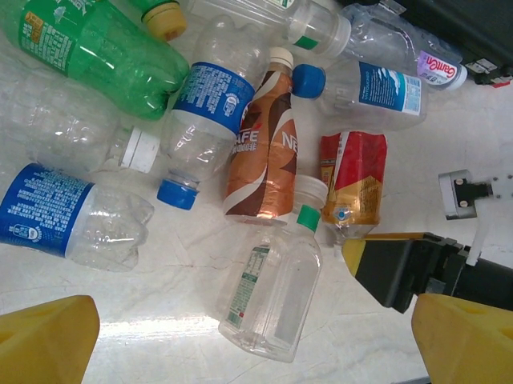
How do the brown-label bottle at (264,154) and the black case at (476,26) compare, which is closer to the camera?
Should be the brown-label bottle.
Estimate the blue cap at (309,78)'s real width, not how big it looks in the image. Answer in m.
Just about 0.031 meters.
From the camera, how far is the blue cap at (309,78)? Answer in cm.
Close to 29.1 centimeters.
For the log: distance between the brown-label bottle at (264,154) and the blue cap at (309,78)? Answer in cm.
Around 9.3 centimeters.
